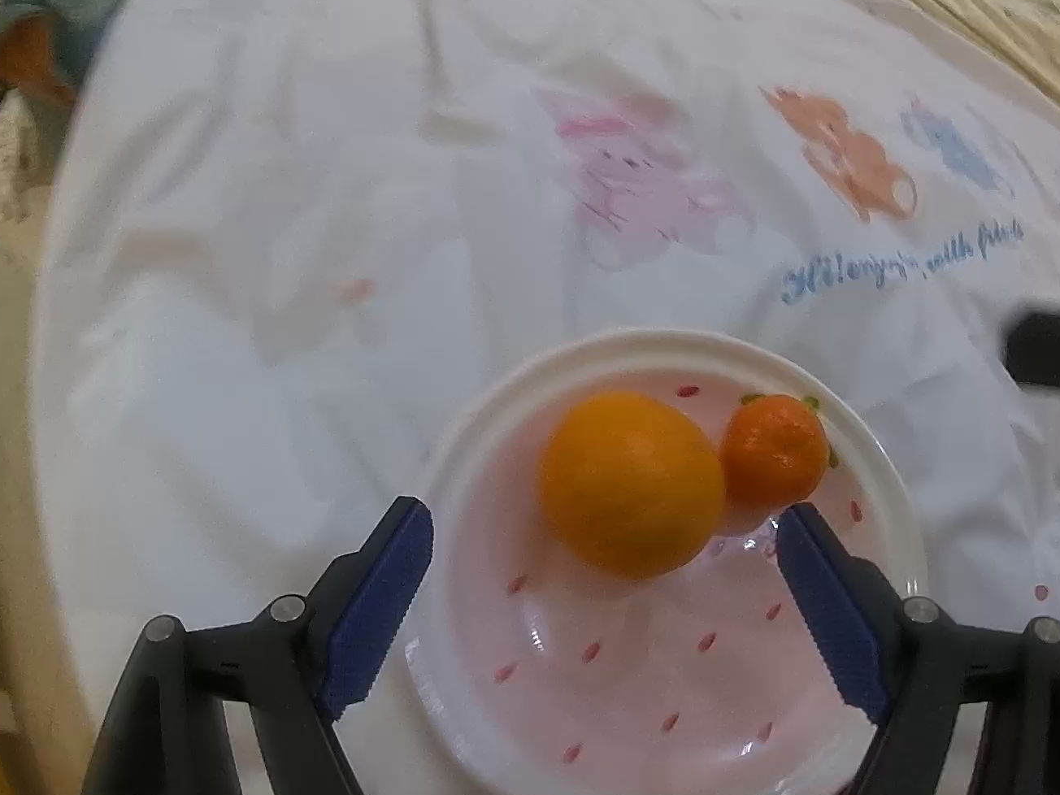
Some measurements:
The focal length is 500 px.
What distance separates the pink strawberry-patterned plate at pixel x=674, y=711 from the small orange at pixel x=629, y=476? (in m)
0.095
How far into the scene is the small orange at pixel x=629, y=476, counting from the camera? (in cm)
14.3
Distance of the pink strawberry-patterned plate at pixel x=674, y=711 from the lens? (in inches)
5.9
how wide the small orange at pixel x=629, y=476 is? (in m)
0.062
